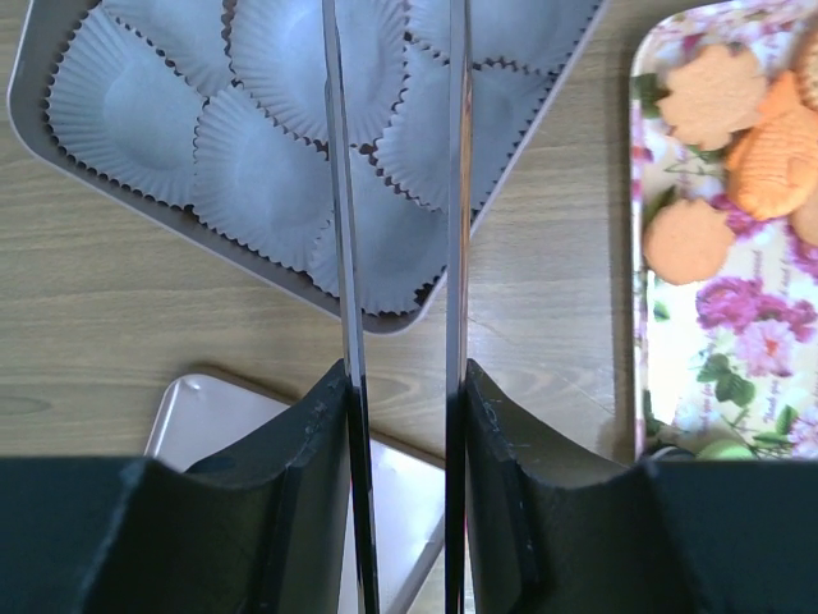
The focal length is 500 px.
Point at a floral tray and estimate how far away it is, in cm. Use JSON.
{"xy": [725, 374], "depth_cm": 26.8}
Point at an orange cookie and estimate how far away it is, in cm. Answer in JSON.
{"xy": [717, 90], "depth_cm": 21.5}
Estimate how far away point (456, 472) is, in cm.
12.0
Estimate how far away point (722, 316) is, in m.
0.258
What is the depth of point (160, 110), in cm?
23.8
